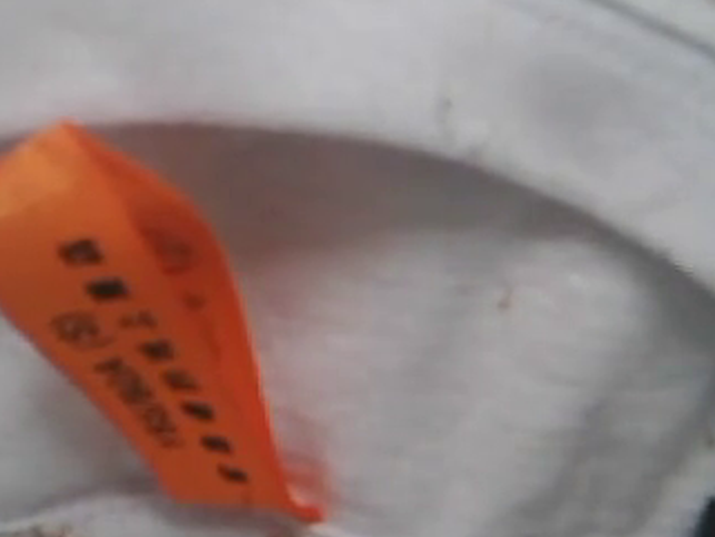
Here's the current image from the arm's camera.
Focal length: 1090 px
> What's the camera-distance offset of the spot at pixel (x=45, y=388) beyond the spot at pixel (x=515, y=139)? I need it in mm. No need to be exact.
21
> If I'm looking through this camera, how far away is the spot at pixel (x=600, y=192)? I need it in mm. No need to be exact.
92
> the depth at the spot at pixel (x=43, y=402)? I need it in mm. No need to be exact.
111
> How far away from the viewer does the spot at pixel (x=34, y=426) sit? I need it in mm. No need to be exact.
113
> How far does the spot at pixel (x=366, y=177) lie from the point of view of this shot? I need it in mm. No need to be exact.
94
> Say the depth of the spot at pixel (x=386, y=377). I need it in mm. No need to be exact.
103
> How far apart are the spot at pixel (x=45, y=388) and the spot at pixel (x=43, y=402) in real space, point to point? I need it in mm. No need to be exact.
2
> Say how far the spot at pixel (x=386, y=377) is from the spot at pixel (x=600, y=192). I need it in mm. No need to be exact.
26
